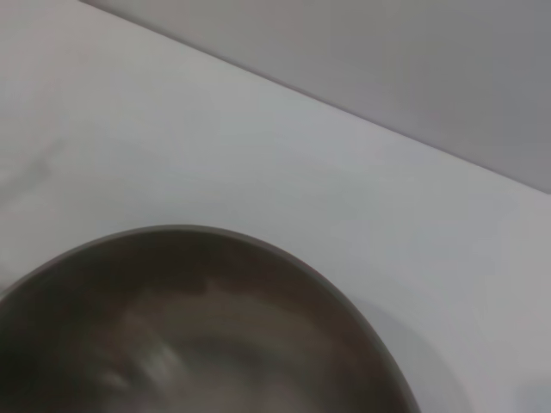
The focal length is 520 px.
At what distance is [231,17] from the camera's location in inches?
15.72

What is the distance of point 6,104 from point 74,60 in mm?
66

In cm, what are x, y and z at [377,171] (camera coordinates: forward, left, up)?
(39.7, -7.3, 2.8)

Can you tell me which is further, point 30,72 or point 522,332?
point 30,72

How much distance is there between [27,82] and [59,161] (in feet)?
0.309

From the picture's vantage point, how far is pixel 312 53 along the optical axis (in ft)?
1.284

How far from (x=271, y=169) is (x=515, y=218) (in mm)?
178

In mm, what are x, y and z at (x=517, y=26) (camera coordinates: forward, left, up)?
(295, -132, 102)

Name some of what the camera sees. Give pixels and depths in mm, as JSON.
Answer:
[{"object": "grey wall", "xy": [386, 70], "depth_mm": 370}]

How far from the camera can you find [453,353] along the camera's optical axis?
320 mm

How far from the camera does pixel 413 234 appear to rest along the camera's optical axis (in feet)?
1.204

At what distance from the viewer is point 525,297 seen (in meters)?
0.338

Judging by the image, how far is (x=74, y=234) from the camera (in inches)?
14.18

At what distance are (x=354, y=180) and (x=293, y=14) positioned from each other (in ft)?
0.415

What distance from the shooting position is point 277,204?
1.249 feet

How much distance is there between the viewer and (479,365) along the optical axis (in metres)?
0.316
